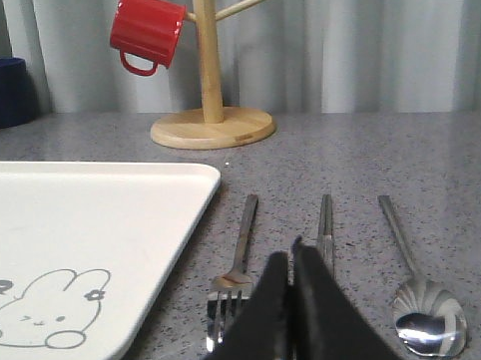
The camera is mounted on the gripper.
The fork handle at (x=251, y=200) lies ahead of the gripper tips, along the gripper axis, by 27cm.
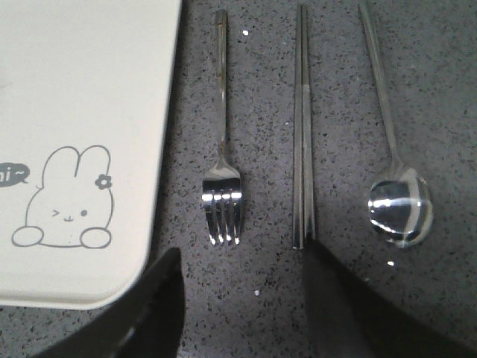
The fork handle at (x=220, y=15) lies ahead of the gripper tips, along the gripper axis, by 22cm.
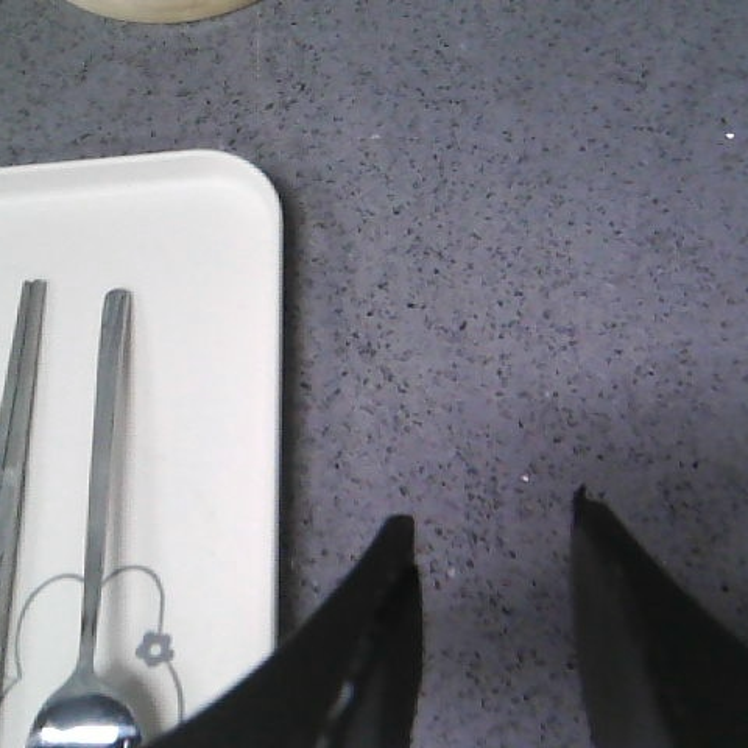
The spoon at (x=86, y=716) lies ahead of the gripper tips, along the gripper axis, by 8cm.
